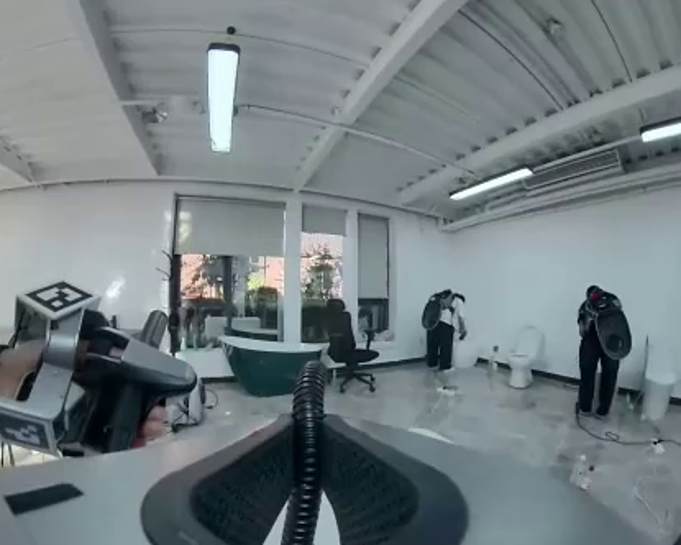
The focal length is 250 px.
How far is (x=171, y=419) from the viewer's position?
5.201ft

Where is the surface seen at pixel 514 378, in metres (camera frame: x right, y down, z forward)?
(2.404, 1.368, 2.873)

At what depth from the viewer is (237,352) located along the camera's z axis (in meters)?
2.51

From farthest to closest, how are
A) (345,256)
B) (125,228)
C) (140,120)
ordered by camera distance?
(345,256)
(125,228)
(140,120)

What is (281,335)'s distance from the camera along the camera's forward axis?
345.4cm

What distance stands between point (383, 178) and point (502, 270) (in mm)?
2444

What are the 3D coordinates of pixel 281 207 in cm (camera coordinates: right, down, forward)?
(-86.7, -98.2, 359.6)

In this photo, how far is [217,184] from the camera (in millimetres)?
3103

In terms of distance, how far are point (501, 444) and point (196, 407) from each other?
2.65 m

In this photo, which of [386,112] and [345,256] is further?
[345,256]

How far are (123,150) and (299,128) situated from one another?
6.282ft

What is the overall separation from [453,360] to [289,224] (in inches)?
133.82

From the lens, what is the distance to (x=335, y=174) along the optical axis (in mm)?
3429

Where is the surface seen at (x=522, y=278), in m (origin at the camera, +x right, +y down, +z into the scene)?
(2.853, 0.037, 3.493)

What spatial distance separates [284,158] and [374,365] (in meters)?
3.35

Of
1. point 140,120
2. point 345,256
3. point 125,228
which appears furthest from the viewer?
point 345,256

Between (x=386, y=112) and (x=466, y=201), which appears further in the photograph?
(x=466, y=201)

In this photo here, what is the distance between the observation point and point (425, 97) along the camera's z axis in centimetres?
196.2

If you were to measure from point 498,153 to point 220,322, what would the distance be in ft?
13.24

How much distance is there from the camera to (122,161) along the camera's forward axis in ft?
7.04

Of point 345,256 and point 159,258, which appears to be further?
point 345,256

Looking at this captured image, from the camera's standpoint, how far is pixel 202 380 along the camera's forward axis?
2.78 meters

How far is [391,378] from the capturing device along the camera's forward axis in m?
3.43
